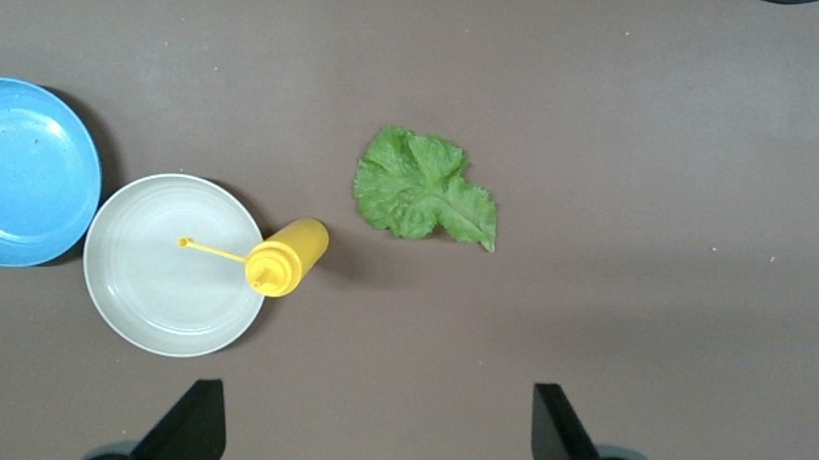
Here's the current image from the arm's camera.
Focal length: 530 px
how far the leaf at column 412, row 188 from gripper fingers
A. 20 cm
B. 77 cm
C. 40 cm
C
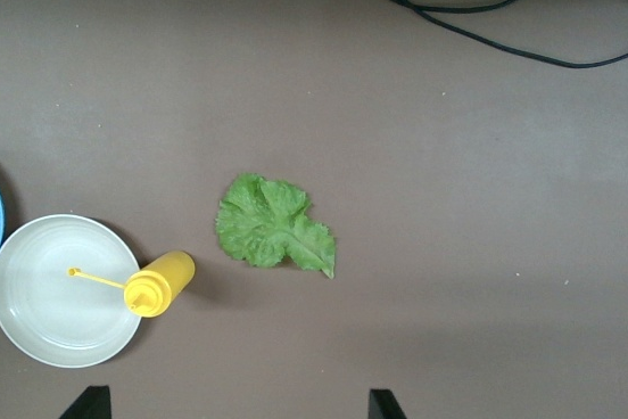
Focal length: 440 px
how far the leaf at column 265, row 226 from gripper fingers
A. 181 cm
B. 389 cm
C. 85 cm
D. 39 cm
D
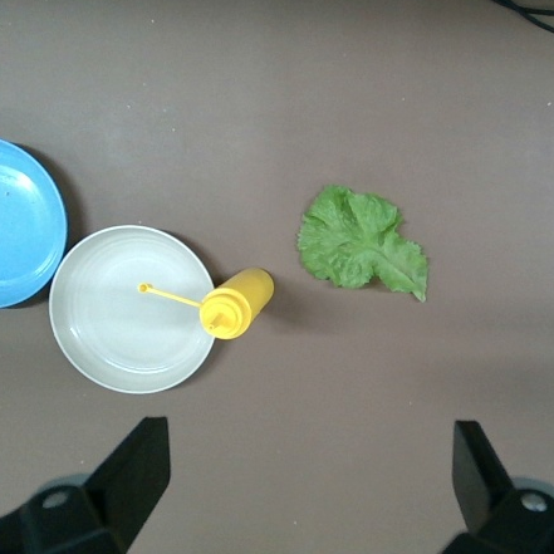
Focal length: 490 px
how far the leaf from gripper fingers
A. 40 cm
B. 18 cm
A
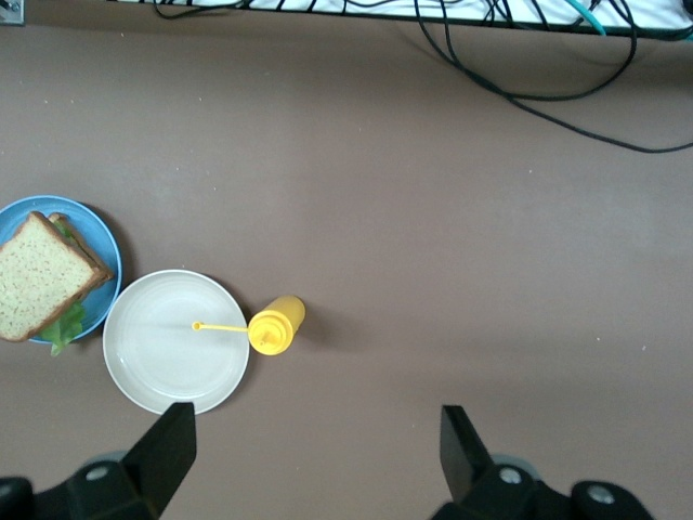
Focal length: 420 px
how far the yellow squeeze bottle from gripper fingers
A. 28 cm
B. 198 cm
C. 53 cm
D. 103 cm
A
